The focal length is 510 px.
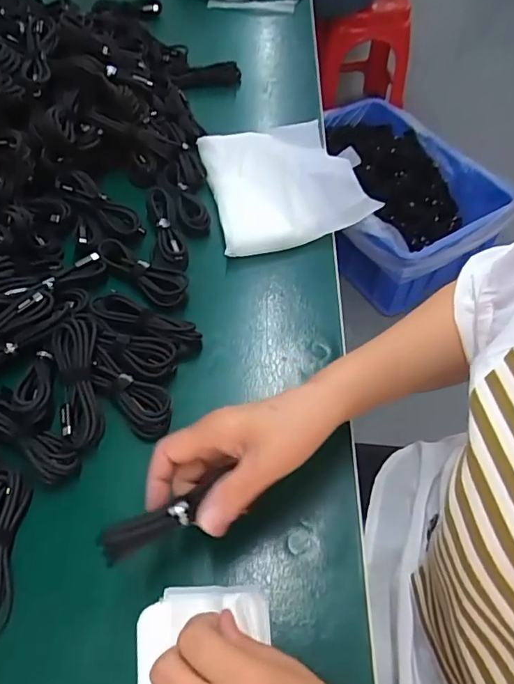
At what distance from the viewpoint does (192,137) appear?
62.7 cm

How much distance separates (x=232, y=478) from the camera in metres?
0.32

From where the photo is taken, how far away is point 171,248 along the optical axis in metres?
0.53

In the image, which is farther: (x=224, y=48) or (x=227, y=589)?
(x=224, y=48)

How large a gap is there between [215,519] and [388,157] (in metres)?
1.41

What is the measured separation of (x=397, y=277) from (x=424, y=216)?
11.63 inches

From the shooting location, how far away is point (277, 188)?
1.762 feet

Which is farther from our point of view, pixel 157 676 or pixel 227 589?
pixel 227 589

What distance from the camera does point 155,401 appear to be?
437 mm

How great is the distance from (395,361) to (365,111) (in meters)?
1.54

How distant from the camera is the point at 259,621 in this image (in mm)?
333

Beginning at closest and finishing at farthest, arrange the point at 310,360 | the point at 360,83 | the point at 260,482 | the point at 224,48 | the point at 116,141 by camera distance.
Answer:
the point at 260,482, the point at 310,360, the point at 116,141, the point at 224,48, the point at 360,83

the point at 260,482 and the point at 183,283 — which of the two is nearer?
the point at 260,482

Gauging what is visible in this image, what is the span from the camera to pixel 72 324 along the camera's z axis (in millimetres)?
442

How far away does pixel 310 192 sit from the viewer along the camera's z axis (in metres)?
0.54

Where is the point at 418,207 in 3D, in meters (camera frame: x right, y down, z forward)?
(0.470, -0.392, 1.484)

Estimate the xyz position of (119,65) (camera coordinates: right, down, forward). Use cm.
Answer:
(-17.4, -35.1, 63.7)

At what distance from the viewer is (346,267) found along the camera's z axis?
134.6 centimetres

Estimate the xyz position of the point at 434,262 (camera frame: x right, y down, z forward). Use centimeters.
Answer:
(45.0, -20.3, 129.5)

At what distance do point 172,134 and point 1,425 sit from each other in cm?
39.3

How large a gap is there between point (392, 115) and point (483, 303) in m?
1.50

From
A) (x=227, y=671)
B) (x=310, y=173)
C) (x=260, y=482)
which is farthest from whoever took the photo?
(x=310, y=173)

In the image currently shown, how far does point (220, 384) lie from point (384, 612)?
25.0 cm
